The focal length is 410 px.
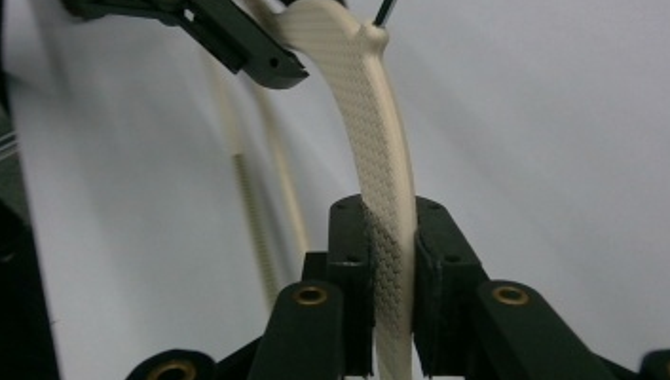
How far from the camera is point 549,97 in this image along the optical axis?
0.224 m

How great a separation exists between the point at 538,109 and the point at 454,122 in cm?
4.5

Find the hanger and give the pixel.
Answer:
[232,35]

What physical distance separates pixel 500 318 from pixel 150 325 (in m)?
0.173

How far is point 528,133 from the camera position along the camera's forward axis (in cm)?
21.4

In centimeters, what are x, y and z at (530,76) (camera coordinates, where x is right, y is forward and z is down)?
(11.2, 23.4, -6.5)

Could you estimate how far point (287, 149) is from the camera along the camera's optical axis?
0.234 metres

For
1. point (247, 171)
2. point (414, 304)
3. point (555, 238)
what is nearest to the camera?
point (414, 304)

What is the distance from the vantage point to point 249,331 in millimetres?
181

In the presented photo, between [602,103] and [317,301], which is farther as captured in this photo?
[602,103]

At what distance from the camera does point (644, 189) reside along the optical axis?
18.7cm

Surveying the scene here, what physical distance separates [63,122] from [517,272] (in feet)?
0.941

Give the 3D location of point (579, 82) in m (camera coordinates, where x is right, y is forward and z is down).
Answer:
(0.136, 0.226, -0.060)

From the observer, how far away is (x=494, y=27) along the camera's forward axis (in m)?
0.260

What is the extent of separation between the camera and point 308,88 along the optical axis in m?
0.257

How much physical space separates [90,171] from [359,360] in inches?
9.06

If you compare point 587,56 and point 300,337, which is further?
point 587,56

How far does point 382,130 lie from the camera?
0.086m
